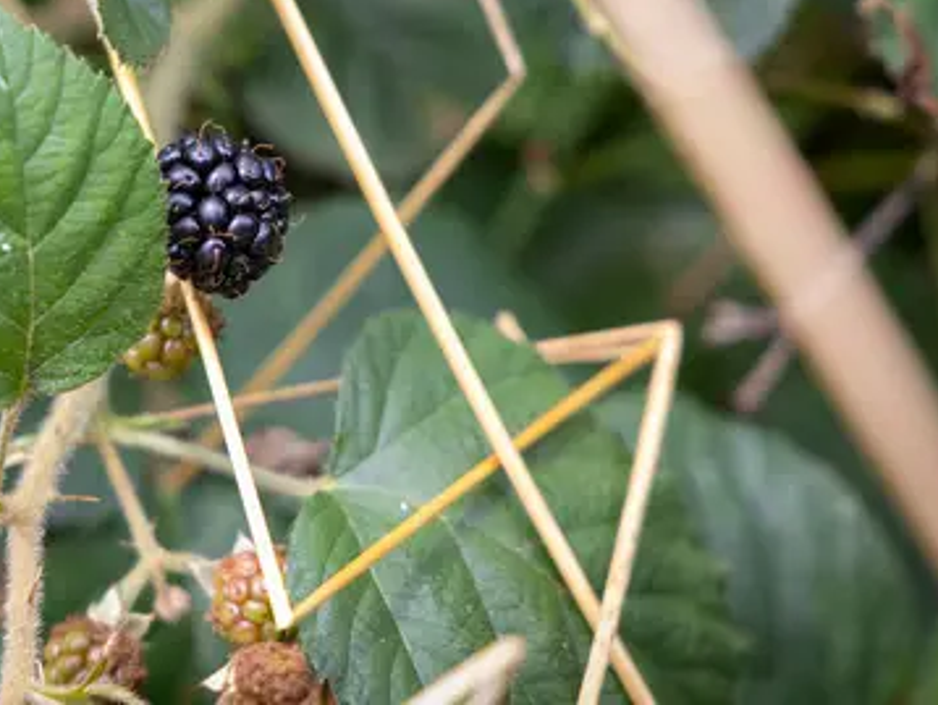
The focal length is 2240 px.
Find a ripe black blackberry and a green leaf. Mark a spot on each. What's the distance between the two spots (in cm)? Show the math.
Ripe black blackberry: at (224, 210), depth ≈ 25.5 cm
Green leaf: at (22, 221), depth ≈ 25.1 cm
Offset in the image plane ≈ 2.3 cm
Depth offset = 25.5 - 25.1 = 0.4 cm
Straight-line distance = sqrt(offset in the image plane^2 + depth offset^2) = sqrt(2.3^2 + 0.4^2) = 2.3 cm
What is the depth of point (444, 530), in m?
0.269
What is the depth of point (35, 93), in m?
0.249
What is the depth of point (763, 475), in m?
0.361
